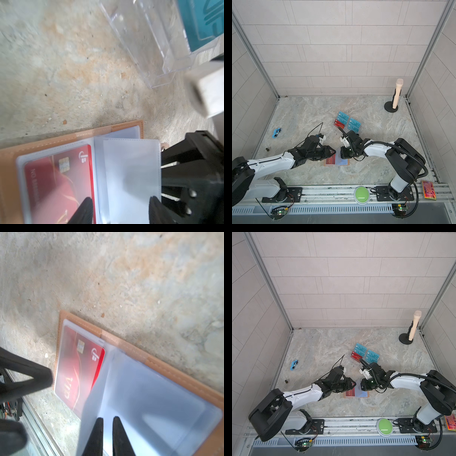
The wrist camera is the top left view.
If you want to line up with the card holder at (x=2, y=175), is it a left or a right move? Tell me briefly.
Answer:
The card holder at (x=2, y=175) lies to the gripper's left.
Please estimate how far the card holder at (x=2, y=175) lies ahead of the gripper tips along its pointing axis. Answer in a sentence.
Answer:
Along the tool axis, the card holder at (x=2, y=175) sits beyond the tool tip by 0.006 m.
